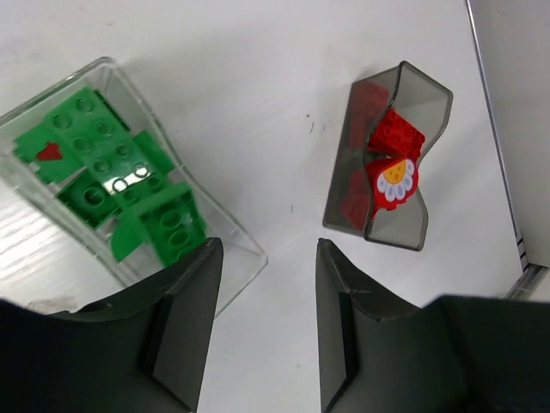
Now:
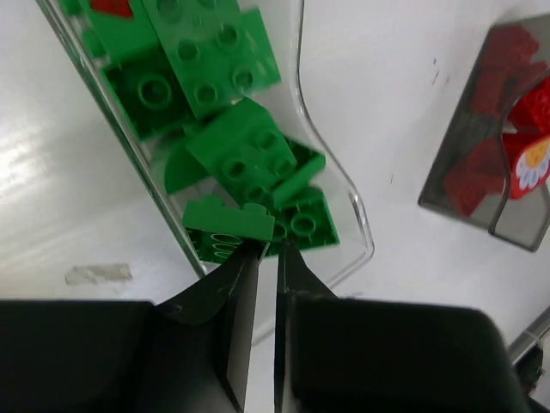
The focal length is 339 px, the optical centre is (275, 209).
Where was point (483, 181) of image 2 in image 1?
[359, 199]
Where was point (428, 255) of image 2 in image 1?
hidden
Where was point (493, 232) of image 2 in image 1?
[367, 238]
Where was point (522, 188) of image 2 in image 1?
[389, 200]
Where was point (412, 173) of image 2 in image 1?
[310, 201]
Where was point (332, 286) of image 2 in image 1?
[256, 302]
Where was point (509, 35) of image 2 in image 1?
[362, 89]
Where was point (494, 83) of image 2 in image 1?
[358, 124]
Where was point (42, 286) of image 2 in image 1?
hidden
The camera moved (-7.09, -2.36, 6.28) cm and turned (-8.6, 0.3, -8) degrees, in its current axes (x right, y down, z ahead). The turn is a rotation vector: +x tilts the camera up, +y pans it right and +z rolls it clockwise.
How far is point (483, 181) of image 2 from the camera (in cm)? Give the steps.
Match in image 1: (359, 199)
Lens distortion: small
Without the rotation = (359, 199) rotated by (8.6, -0.3, 8) degrees = (362, 160)
Shift in x = 362 - 483 = -121 px
Pixels from centre = 362 - 275 = 87 px
Depth = (focal length * move right - pixels from centre * move ahead) / shift = (339 * (-7.09) - 87 * 6.28) / (-121) = (-2403.51 - 546.36) / (-121) = -2949.87 / (-121) = 24.4 cm
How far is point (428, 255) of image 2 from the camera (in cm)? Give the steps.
Match in image 1: hidden, so can't triangulate
Depth by eye ~ 30.8 cm
